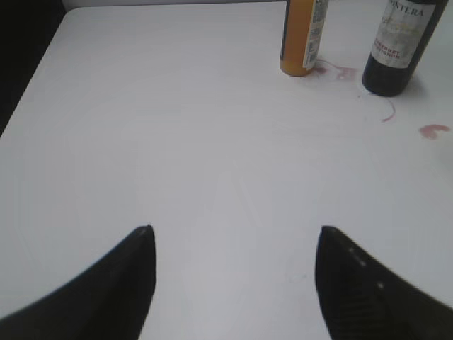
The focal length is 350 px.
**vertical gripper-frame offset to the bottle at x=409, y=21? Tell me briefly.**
8.0 cm up relative to the gripper axis.

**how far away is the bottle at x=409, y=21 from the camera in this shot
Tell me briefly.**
The bottle at x=409, y=21 sits about 38.4 cm away.

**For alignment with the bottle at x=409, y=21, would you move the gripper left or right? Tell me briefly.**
Right!

